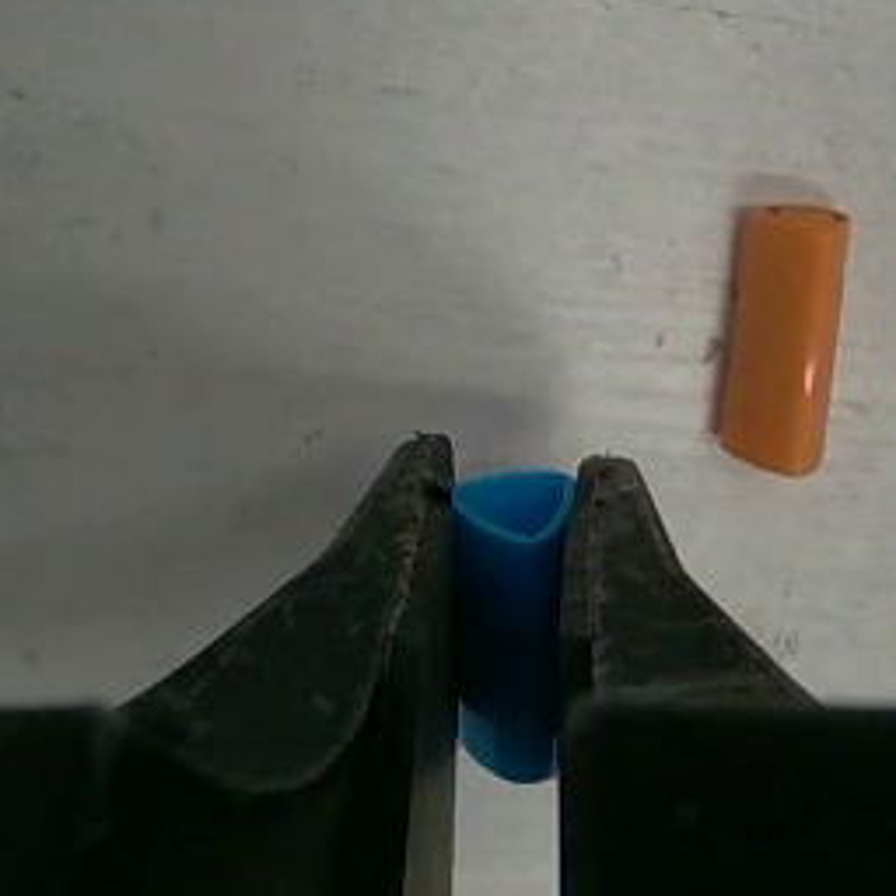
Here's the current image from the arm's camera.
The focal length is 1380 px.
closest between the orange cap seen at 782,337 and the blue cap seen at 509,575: the blue cap
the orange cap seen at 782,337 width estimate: 1.4 centimeters
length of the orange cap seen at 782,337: 3.2 centimeters
